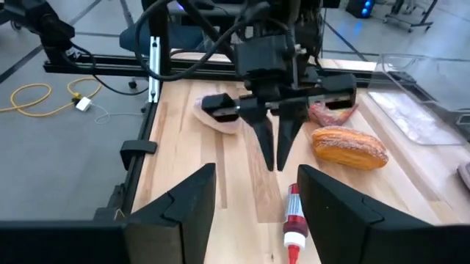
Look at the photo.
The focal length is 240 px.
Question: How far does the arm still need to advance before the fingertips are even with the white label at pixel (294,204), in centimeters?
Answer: Ignoring sideways offset, the white label at pixel (294,204) is ahead of the fingertips along the tool axis by 20.8 centimeters.

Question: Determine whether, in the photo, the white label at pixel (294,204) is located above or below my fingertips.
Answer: In the photo, the white label at pixel (294,204) is below the fingertips.

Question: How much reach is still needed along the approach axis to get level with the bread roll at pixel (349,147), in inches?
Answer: The approach-axis offset between the TCP and the bread roll at pixel (349,147) is 11.7 inches.

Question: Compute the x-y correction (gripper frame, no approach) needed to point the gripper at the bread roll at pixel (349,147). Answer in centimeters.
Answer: The sideways and vertical offset from the gripper's axis to the bread roll at pixel (349,147) is 19.4 centimeters right and 11.9 centimeters down.

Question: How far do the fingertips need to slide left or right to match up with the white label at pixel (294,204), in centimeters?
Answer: The side offset from the fingertips to the white label at pixel (294,204) works out to 7.9 centimeters right.

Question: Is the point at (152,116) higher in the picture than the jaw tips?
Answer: Yes.

